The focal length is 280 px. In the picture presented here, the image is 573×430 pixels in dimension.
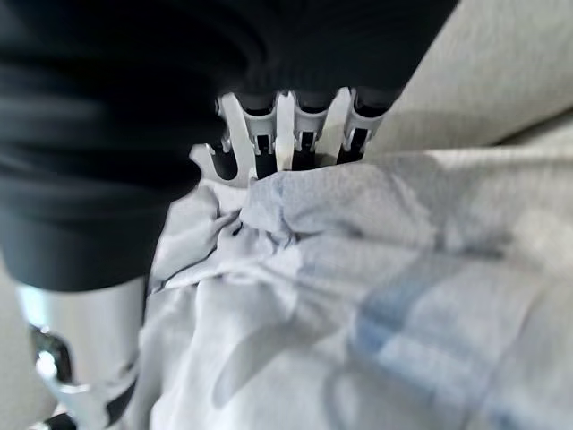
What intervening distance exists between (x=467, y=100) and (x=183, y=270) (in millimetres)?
235

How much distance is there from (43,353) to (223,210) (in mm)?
226

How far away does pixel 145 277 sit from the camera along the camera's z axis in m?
0.06

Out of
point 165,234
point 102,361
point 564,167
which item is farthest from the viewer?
point 165,234

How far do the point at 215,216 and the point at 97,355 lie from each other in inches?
8.28

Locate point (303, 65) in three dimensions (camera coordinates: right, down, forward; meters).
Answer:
(0.008, -0.040, 0.070)

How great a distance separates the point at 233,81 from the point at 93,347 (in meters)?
0.07

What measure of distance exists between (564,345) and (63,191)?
0.477ft

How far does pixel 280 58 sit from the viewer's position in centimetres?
6.5

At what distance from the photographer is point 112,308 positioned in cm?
6.0

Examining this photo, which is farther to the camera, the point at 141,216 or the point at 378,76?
the point at 378,76

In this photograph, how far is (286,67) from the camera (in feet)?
0.23

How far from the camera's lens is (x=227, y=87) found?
61 millimetres

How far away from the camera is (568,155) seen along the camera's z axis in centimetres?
11.3

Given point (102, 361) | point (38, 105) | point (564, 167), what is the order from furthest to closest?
point (564, 167) → point (102, 361) → point (38, 105)

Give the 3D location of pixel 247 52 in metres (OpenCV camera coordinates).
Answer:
(-0.005, -0.036, 0.058)

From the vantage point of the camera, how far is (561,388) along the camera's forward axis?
87mm

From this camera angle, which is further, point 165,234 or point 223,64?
point 165,234

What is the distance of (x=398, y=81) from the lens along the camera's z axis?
0.08m

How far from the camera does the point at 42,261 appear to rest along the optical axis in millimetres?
52

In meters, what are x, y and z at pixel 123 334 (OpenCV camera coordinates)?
(-0.034, 0.024, 0.065)

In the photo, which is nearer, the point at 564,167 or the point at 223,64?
the point at 223,64
